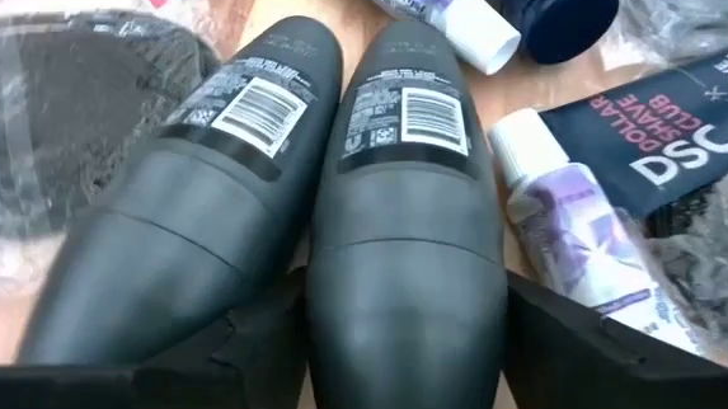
[INFO] the spot at pixel [167, 168] camera range: 3 inches
[INFO] distance from camera to the spot at pixel [687, 276]: 4 inches
[INFO] the spot at pixel [313, 125] distance to camera: 4 inches
[INFO] camera-to-spot at pixel [358, 206] distance: 3 inches
[INFO] camera proximity the spot at pixel [419, 253] vs the spot at pixel [573, 127]: the spot at pixel [419, 253]
[INFO] the spot at pixel [65, 262] depth (from camera): 3 inches
[INFO] the spot at pixel [65, 262] distance from the spot at pixel [358, 206]: 2 inches
